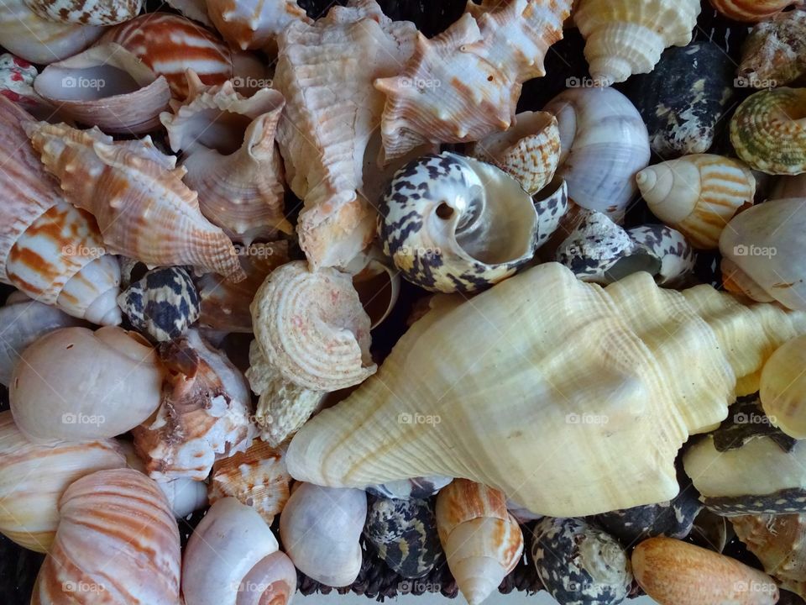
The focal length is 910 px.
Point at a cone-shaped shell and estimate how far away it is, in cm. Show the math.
Position in the image: (698, 194)
Edge pixels: (641, 192), (754, 196)
Size in the image = √((754 − 641)² + (196 − 192)²) = 113 px
Physical size ≈ 4.0 cm
Depth = focal length × physical size / size in the image = 910 × 4.0 / 113 = 32.2 cm
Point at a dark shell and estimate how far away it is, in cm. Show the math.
Position in the image: (684, 98)
Edge pixels: (657, 154), (711, 43)
Size in the image = √((711 − 657)² + (154 − 43)²) = 123 px
Physical size ≈ 4.4 cm
Depth = focal length × physical size / size in the image = 910 × 4.4 / 123 = 32.6 cm
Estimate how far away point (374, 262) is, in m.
0.320
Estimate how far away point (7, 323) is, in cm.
30.7
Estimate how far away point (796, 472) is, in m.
0.313
